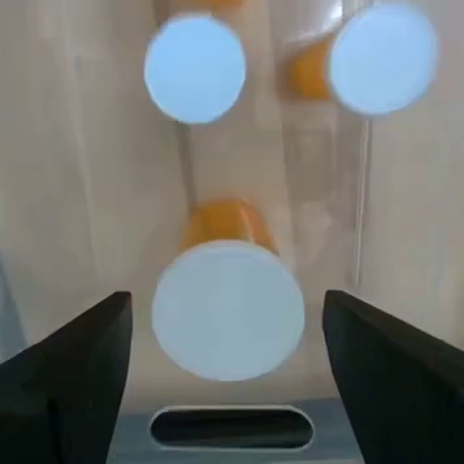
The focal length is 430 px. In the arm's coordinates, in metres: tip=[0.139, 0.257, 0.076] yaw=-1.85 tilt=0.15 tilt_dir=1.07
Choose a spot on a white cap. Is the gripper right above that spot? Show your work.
White cap: at (228, 306)
Going straight down, the gripper lands at: (229, 278)
Error right in the image ~ 0.000 m
Error up in the image ~ -0.008 m
Image right, in the arm's axes = (cos(yaw), sin(yaw)) = (cos(-1.85), sin(-1.85)) = (-0.276, -0.961)
Image up, in the arm's axes = (-sin(yaw), cos(yaw)) = (0.961, -0.276)
Move = error right * image right + error up * image up = 0.000 * (-0.276, -0.961) + (-0.008) * (0.961, -0.276) = (-0.008, 0.002) m
Target = tip + move = (0.139, 0.257) + (-0.008, 0.002) = (0.131, 0.259) m
Distance to move = sqrt((-0.008)**2 + 0.002**2) = 0.008 m
Lined up (within 0.02 m)? 0.008 < 0.02, so yes
